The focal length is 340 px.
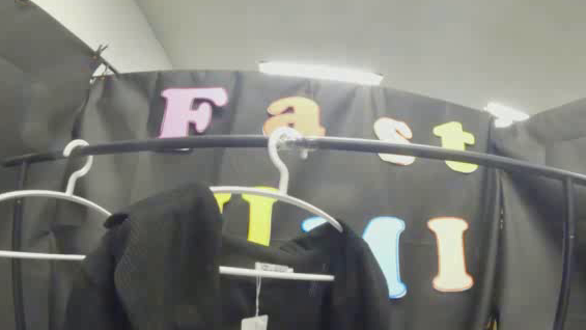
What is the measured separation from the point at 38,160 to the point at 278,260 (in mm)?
457

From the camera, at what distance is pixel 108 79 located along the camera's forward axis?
142.9 cm

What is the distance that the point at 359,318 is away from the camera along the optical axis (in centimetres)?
37.0

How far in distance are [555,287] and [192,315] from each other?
113.8cm

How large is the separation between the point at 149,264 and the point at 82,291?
2.76 inches

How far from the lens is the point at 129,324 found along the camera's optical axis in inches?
8.43

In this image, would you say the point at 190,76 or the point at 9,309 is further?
the point at 190,76

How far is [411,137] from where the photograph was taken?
1.158 metres

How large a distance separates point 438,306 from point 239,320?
2.481 ft

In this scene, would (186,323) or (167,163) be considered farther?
(167,163)

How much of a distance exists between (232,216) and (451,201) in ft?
2.490

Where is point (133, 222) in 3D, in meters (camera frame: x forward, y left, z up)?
(0.250, 0.133, -0.048)

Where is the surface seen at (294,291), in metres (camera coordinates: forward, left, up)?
(0.391, -0.002, -0.180)

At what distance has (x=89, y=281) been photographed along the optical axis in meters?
0.225

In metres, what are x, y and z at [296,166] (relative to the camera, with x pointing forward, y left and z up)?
(1.123, -0.011, -0.005)

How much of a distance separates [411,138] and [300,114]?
46.5 cm

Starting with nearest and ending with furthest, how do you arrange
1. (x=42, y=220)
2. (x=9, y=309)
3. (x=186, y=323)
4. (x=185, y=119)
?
(x=186, y=323)
(x=9, y=309)
(x=42, y=220)
(x=185, y=119)

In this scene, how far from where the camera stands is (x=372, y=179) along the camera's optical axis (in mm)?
1073

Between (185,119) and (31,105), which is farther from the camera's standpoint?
(185,119)

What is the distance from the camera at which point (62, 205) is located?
106.7 centimetres

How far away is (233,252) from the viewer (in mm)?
359

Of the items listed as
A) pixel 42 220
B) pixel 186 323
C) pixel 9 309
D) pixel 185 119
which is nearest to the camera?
pixel 186 323

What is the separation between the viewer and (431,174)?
1.056m
